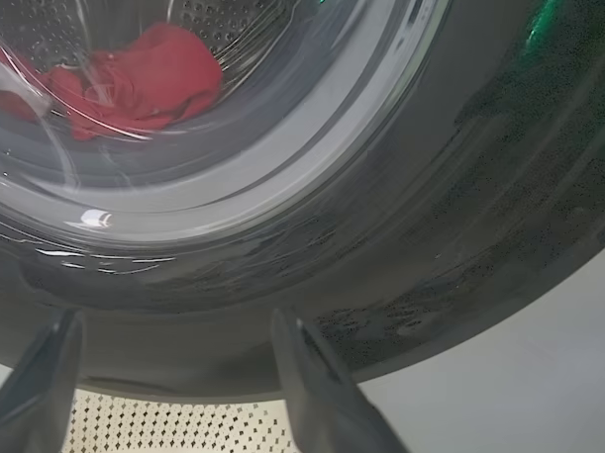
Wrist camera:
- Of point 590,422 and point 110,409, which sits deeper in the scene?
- Point 590,422.
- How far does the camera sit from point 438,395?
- 750 mm.
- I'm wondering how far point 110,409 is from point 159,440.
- 80 mm.
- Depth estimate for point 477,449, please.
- 696 mm.
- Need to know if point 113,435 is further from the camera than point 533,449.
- No.
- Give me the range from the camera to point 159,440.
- 497 mm.
